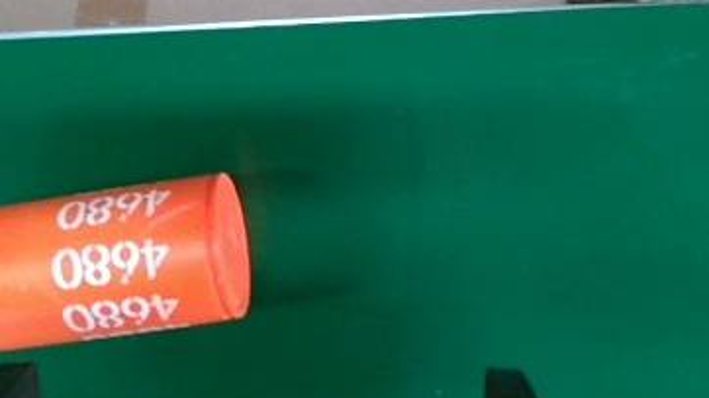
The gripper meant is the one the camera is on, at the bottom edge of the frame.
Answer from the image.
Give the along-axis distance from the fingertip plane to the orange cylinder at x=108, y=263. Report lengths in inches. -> 1.4 in
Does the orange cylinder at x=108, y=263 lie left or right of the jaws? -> left
